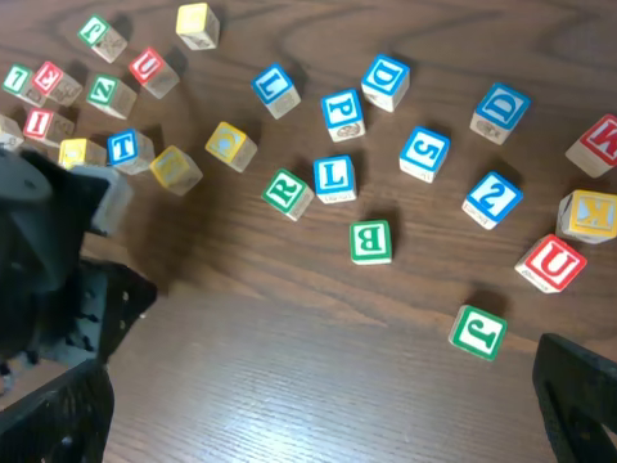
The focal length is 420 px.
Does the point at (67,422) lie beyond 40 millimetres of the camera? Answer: Yep
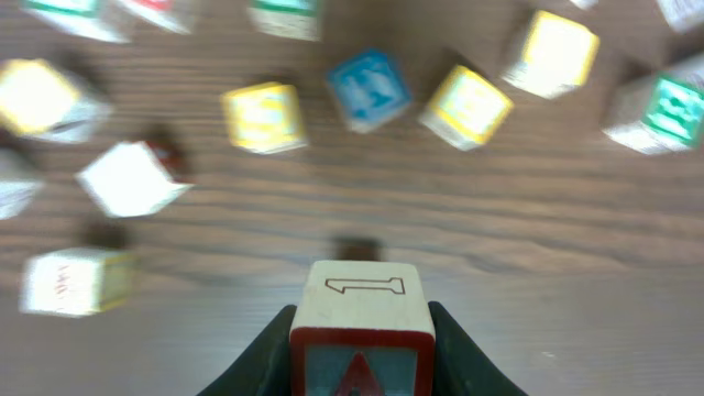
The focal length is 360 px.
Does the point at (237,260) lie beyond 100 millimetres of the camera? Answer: Yep
